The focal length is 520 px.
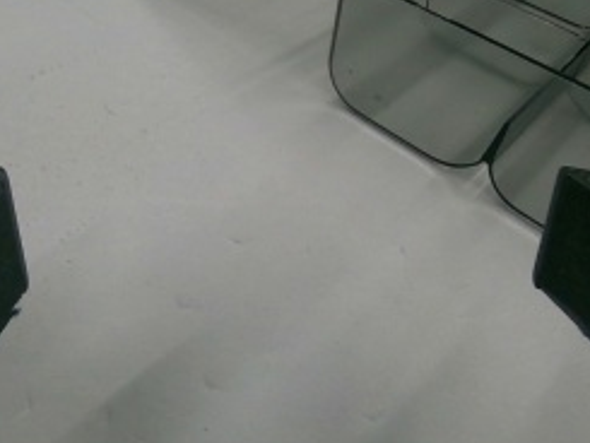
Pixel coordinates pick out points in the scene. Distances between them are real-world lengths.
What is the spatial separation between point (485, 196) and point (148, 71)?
119mm

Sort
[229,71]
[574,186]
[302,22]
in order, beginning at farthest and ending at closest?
[302,22], [229,71], [574,186]

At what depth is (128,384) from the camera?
11.1 centimetres

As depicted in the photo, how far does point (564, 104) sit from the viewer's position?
0.436ft

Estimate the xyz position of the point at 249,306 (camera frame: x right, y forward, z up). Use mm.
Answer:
(-11, 127, -21)

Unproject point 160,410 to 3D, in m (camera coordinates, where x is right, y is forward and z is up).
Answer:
(-0.029, 0.108, -0.040)

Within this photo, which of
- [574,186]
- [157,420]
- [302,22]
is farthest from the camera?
[302,22]

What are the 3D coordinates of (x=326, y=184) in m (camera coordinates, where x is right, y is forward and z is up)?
(0.009, 0.157, 0.011)

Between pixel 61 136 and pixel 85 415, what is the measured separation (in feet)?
0.285

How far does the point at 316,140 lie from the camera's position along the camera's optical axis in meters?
0.169

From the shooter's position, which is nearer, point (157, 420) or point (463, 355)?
point (157, 420)

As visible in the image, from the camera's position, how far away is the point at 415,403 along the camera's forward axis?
0.119 metres

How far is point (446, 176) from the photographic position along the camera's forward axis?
0.166 meters

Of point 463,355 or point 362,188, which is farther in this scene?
point 362,188

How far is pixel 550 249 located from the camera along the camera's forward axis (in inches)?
3.03

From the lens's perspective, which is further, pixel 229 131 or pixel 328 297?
pixel 229 131

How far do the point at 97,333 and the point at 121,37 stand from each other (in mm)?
121

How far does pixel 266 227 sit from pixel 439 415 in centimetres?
6.3

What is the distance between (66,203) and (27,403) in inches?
2.18

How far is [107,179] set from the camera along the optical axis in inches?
5.74

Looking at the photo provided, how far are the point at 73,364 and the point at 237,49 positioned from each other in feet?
0.424

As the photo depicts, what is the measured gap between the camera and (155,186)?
147mm

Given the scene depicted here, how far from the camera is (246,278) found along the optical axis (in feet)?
0.435
